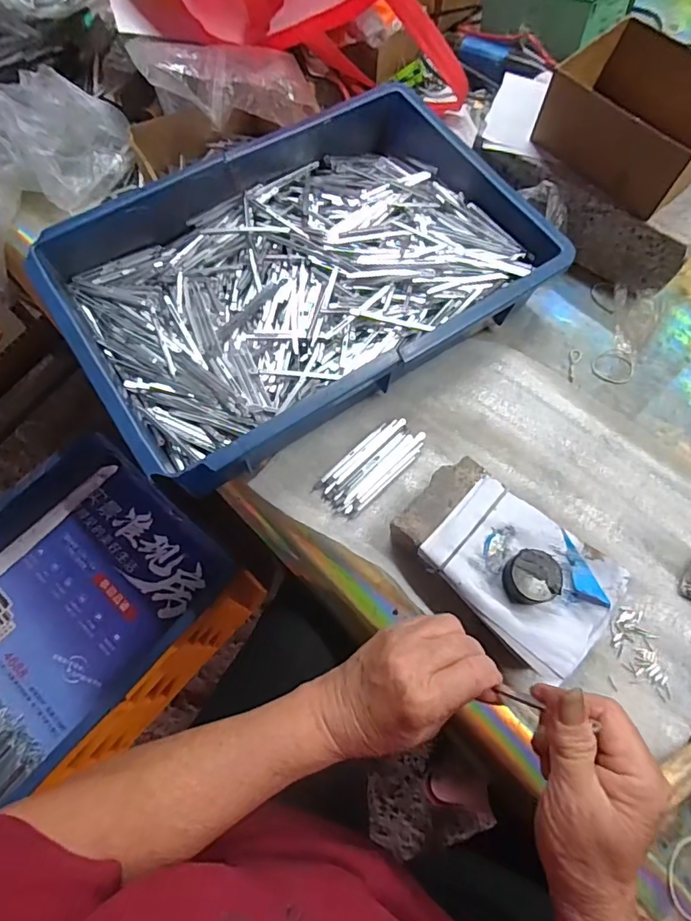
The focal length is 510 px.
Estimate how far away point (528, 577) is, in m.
0.37
